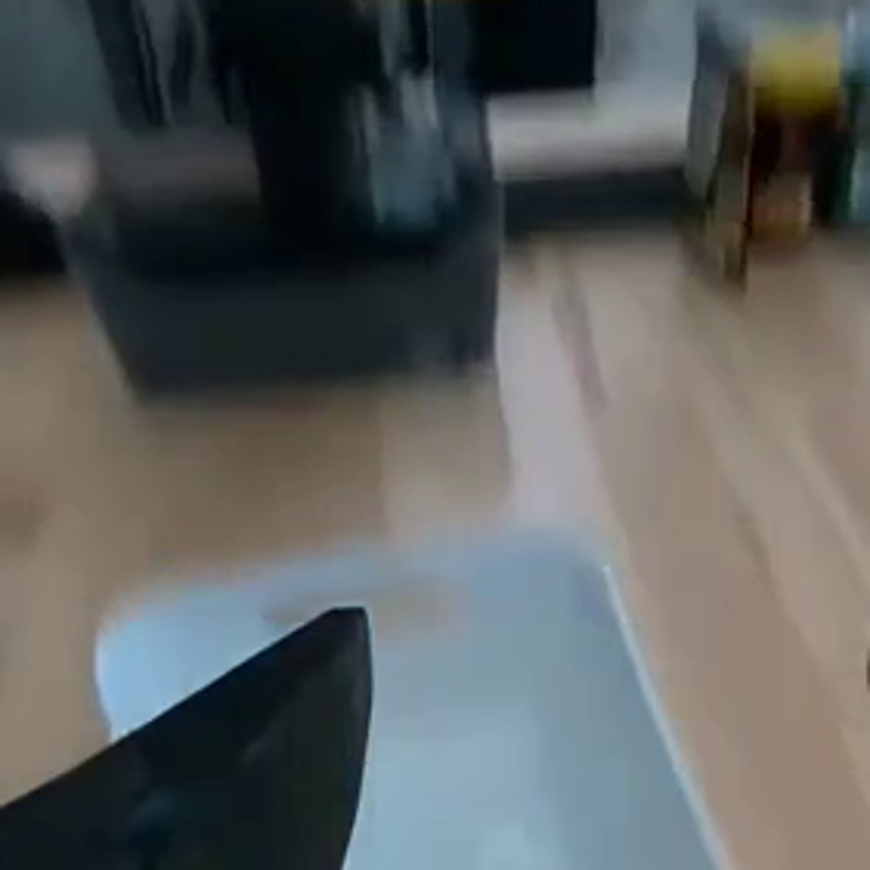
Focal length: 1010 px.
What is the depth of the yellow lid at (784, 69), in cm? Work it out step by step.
True size ≈ 4.9 cm
Endpoints: (747, 69), (840, 69)
Size in the image = 840 - 747 = 93 px
Depth = focal length · true size / size in the image = 1010 · 4.9 / 93 = 53.2 cm
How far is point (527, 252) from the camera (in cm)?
58.9
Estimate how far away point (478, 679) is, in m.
0.347
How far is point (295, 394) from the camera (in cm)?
48.6
